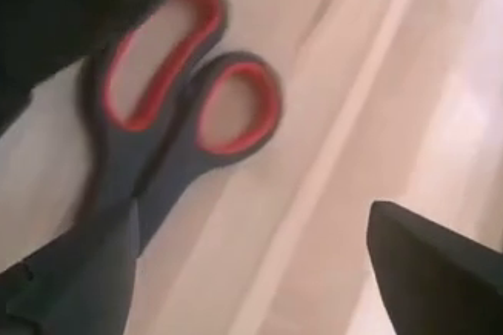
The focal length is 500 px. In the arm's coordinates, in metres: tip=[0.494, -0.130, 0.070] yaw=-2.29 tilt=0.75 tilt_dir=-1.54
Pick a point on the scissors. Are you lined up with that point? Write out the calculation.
Scissors: pixel (153, 152)
Spot straight below the gripper: (113, 229)
Error right in the picture: about 0.011 m
Error up in the picture: about 0.025 m
Picture right, in the arm's axes = (cos(yaw), sin(yaw)) = (cos(-2.29), sin(-2.29)) = (-0.659, -0.752)
Picture up, in the arm's axes = (-sin(yaw), cos(yaw)) = (0.752, -0.659)
Move = error right * picture right + error up * picture up = 0.011 * (-0.659, -0.752) + 0.025 * (0.752, -0.659) = (0.012, -0.025) m
Goal = tip + move = (0.494, -0.130) + (0.012, -0.025) = (0.506, -0.155) m
Length of the move = sqrt(0.012^2 + (-0.025)^2) = 0.028 m
Lined up (within 0.02 m)? 0.028 >= 0.02, so no
